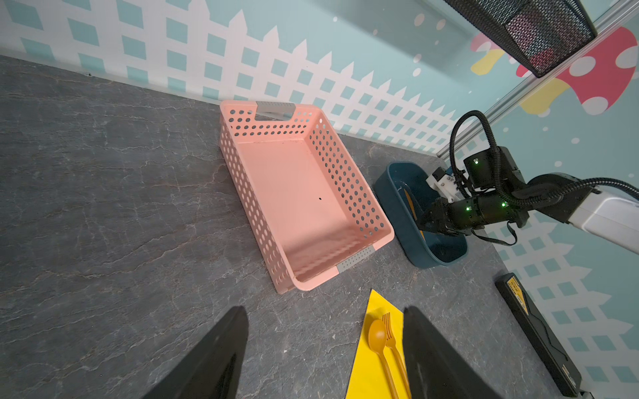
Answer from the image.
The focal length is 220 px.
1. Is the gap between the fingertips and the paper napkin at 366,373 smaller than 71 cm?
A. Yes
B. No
A.
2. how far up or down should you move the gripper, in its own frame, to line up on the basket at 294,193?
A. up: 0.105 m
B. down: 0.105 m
B.
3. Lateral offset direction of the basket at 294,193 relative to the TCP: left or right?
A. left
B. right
A.
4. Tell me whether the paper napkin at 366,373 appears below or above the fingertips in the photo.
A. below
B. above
A.
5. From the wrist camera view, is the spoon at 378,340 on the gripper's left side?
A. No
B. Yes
A.
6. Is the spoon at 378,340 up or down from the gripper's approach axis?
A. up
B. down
B.
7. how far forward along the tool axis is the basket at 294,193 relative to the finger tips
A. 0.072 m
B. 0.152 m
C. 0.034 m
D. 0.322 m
D.
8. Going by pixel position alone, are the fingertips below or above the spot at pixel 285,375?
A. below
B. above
B.
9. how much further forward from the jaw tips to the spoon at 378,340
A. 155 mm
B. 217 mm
A.
